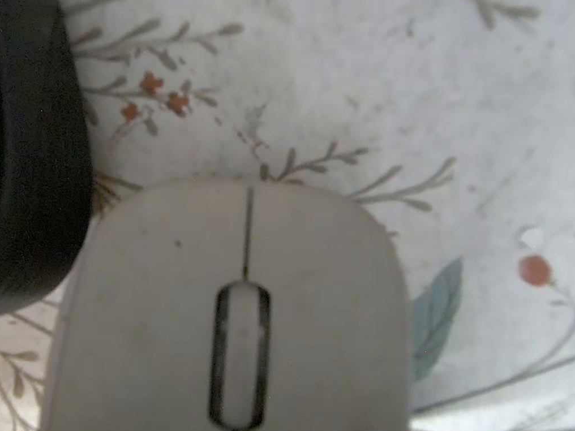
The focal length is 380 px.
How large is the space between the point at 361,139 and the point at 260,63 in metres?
0.024

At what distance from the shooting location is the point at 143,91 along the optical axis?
0.069 metres

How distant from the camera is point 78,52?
6.4 centimetres

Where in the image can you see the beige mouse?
(228, 356)

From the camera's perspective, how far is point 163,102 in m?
0.070

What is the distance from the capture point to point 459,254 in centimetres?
8.9

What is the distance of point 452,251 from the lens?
0.289 feet

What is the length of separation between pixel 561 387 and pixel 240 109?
100 mm

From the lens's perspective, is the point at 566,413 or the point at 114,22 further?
the point at 566,413

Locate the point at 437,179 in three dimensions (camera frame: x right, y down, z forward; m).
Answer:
(0.029, -0.007, 0.082)

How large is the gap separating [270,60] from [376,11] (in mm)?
20

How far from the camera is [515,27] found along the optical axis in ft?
0.239

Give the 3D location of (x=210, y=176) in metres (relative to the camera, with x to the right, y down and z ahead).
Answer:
(-0.016, -0.007, 0.076)

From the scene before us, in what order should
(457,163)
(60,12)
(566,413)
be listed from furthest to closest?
(566,413)
(457,163)
(60,12)

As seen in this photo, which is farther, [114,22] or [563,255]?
[563,255]

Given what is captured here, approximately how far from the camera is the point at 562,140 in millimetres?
82

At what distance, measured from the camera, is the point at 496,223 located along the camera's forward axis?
8.7cm
